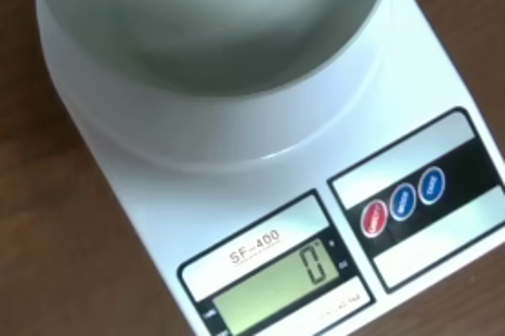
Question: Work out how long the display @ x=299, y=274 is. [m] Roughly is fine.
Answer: 0.05 m.

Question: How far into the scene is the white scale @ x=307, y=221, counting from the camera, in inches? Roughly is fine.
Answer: 10 in.

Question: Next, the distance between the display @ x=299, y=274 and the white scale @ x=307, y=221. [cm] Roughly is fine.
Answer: 2 cm.

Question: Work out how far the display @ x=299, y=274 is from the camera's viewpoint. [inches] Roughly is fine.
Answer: 10 in.

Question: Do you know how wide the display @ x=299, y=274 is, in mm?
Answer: 19 mm.

